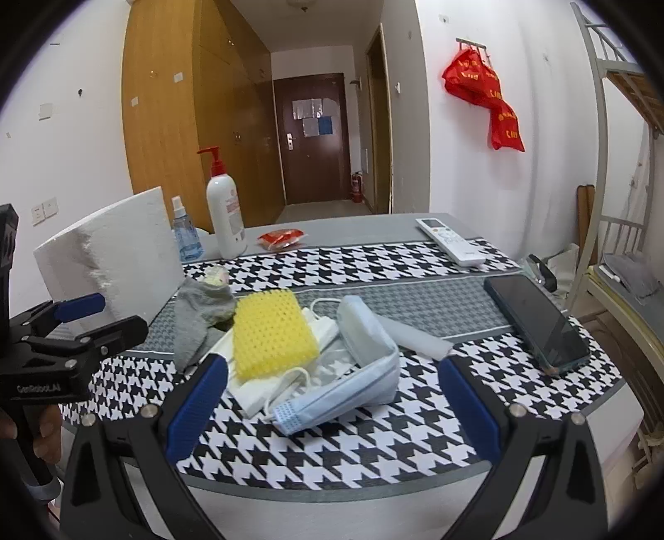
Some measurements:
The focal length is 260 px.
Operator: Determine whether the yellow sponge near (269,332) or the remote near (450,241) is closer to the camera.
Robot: the yellow sponge
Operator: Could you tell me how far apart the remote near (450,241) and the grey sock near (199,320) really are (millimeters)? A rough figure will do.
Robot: 365mm
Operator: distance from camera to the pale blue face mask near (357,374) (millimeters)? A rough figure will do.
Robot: 151mm
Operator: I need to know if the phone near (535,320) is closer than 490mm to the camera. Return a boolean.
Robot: true
